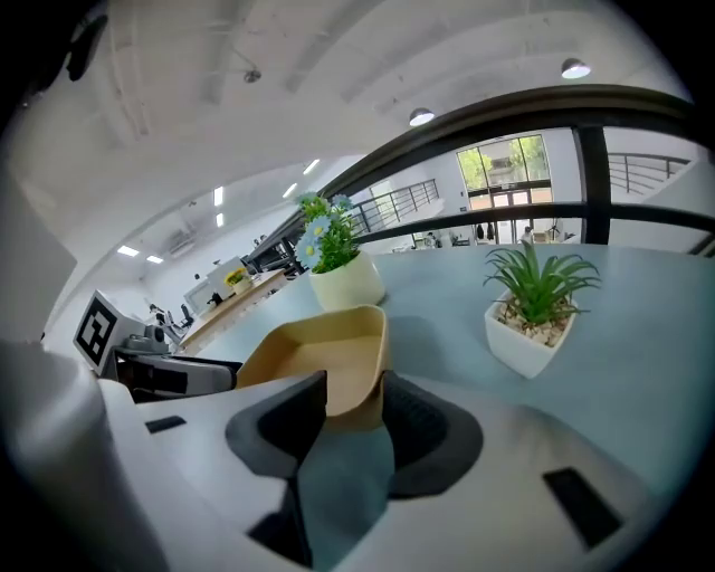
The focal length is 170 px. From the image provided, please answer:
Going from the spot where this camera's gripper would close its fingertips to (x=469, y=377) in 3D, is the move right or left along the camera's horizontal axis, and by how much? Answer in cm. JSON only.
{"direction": "right", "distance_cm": 9.3}

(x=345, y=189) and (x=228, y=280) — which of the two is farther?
(x=228, y=280)

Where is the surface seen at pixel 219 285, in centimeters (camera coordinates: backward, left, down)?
(-110.8, 105.7, -3.4)

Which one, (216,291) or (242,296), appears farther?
(216,291)

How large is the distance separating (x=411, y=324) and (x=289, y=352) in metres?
0.15

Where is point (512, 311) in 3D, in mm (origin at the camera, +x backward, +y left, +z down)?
(-85, -100, 14)

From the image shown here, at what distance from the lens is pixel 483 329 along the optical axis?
0.13 meters

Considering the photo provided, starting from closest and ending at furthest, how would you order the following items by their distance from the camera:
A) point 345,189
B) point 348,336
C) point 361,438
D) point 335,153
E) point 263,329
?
point 361,438, point 348,336, point 263,329, point 345,189, point 335,153

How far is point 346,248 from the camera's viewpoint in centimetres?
21.9

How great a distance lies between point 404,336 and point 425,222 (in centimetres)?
39.0

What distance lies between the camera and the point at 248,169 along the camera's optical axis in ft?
6.74

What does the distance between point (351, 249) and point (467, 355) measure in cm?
18.0

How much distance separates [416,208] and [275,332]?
5763 millimetres

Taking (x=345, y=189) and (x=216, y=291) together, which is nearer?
(x=345, y=189)

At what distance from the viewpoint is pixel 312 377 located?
0.303 feet

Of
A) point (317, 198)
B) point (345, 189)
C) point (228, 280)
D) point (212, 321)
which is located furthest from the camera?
point (228, 280)

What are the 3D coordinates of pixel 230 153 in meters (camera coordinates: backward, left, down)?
(-1.801, 1.904, -2.081)

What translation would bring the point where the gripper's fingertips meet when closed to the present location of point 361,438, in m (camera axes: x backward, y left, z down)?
(0.008, -0.011, 0.054)

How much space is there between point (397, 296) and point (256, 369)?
20.2cm

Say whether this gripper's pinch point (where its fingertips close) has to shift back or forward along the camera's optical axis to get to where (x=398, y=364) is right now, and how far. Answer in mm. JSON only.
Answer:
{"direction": "forward", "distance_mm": 38}

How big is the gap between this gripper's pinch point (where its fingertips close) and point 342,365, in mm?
48

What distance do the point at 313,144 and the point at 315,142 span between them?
0.08 meters

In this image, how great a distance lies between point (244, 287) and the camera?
1.04 m

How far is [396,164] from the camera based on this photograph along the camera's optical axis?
0.37 m

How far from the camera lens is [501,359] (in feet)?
0.32

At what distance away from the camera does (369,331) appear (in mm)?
162

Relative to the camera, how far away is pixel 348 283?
0.22 metres
